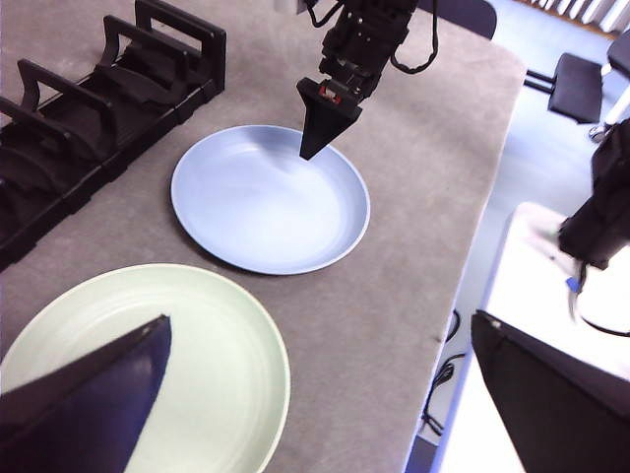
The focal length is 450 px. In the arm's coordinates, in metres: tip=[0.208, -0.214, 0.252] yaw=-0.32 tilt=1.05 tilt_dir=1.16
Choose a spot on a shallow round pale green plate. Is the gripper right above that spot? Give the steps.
Shallow round pale green plate: pixel (221, 365)
Spot straight below the gripper: below the picture
Gap right in the picture ≈ -0.045 m
Gap up in the picture ≈ 0.083 m
Picture right, in the arm's axes = (cos(yaw), sin(yaw)) = (cos(-0.32), sin(-0.32)) = (0.949, -0.315)
Picture up, in the arm's axes = (-sin(yaw), cos(yaw)) = (0.315, 0.949)
Move = gap right * picture right + gap up * picture up = -0.045 * (0.949, -0.315) + 0.083 * (0.315, 0.949) = (-0.017, 0.093) m
Target = tip + move = (0.208, -0.214) + (-0.017, 0.093) = (0.191, -0.121) m
Length of the move = sqrt((-0.017)^2 + 0.093^2) = 0.095 m
Lined up (within 0.02 m)? 0.095 >= 0.02, so no
